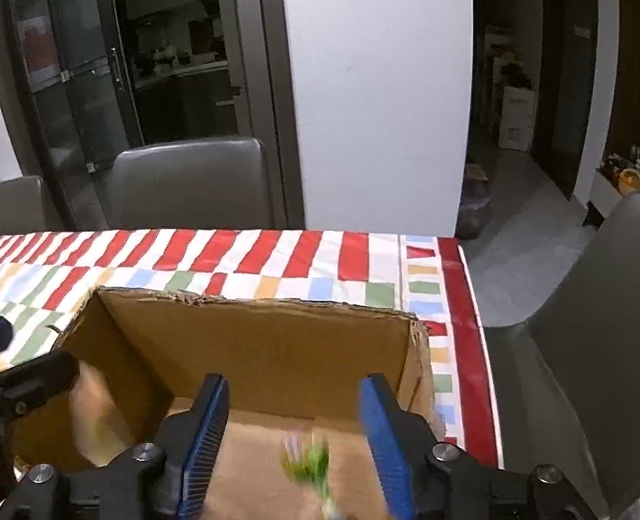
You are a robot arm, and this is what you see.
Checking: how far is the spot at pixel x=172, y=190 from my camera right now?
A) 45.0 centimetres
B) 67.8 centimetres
B)
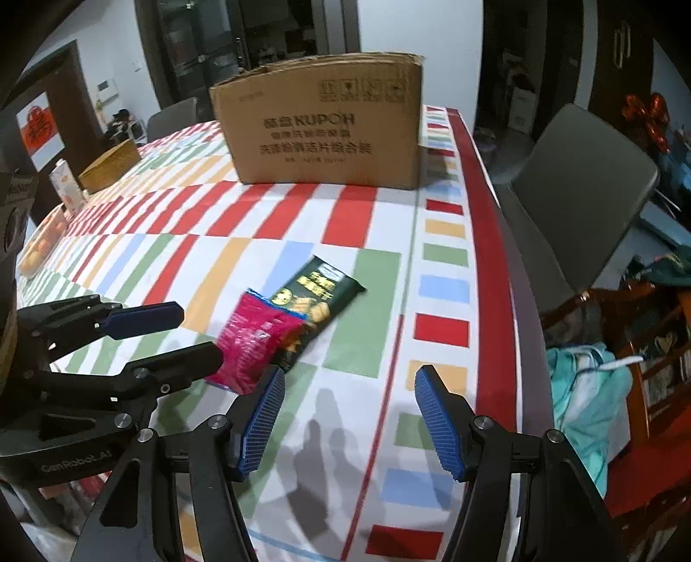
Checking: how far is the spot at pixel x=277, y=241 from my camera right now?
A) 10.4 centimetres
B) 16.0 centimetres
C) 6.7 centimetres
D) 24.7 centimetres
D)
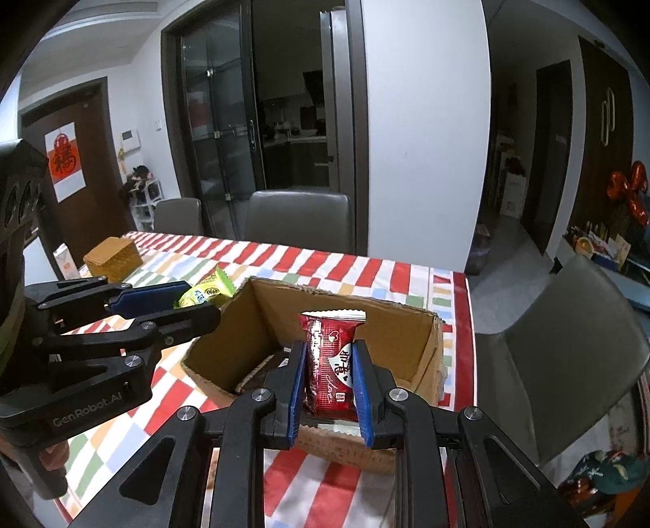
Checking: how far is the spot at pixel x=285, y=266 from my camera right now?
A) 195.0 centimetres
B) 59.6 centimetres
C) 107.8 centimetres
B)
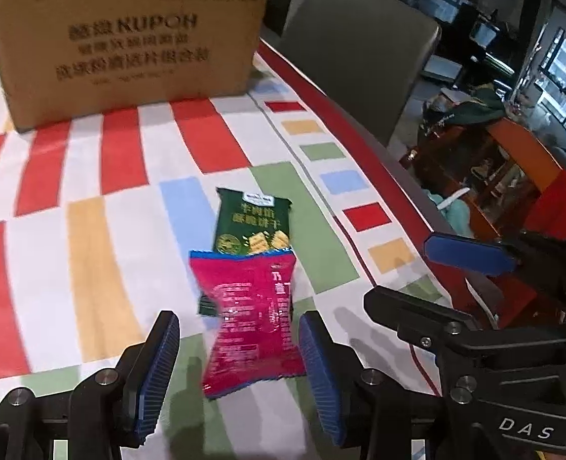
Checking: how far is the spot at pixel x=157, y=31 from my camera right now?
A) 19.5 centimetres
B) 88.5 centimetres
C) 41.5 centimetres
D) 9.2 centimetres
A)
